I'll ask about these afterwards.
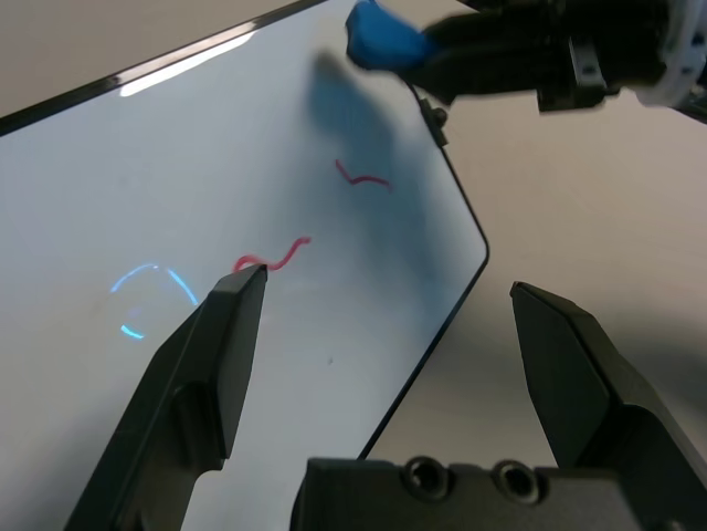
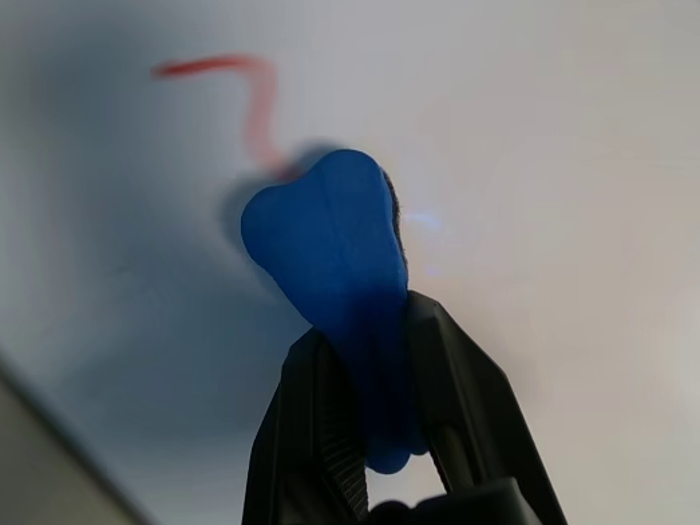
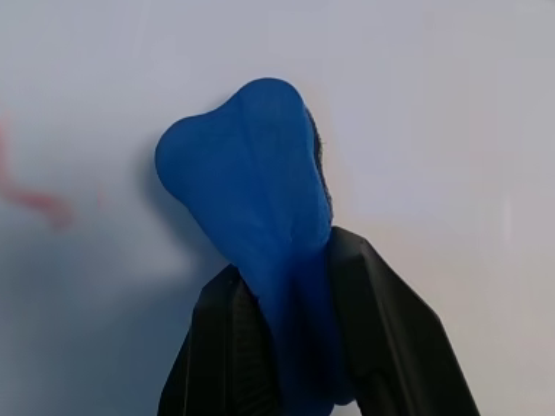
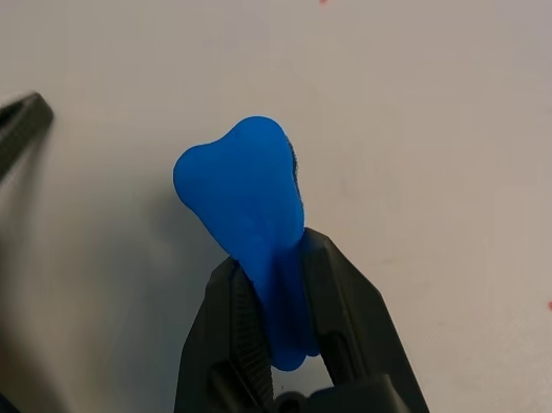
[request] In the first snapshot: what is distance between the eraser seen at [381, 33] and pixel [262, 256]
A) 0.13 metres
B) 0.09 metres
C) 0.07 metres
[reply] A
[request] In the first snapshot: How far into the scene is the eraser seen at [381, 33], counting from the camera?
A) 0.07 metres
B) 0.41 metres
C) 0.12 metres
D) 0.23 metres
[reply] D
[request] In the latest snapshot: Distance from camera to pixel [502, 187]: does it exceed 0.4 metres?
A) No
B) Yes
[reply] A
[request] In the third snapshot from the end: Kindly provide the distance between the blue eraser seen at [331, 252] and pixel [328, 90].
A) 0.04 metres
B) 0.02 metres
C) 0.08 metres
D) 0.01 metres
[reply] A
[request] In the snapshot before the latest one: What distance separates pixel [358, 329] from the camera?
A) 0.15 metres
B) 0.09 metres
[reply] B
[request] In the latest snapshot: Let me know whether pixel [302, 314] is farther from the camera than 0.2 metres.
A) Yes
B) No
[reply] B
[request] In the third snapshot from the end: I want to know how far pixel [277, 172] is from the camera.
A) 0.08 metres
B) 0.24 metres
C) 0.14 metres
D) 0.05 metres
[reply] C
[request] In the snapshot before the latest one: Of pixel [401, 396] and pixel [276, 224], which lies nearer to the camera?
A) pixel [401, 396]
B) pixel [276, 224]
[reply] A
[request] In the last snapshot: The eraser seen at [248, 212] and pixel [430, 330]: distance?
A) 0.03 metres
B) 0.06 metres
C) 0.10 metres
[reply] C
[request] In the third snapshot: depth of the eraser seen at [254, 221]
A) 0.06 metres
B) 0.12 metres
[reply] B
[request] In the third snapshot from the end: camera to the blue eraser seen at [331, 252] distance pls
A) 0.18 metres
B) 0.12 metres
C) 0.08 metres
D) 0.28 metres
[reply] B
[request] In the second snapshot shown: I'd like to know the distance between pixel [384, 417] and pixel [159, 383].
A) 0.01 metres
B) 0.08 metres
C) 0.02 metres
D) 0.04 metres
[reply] B
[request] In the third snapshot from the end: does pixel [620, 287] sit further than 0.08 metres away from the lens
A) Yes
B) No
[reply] A
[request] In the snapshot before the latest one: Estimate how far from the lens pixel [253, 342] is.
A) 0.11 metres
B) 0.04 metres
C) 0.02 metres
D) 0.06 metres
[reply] A
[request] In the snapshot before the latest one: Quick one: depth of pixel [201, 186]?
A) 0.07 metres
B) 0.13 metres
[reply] B
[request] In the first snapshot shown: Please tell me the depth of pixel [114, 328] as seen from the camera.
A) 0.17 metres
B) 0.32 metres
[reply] A
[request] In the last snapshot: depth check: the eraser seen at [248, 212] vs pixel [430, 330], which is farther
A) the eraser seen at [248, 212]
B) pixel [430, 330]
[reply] B
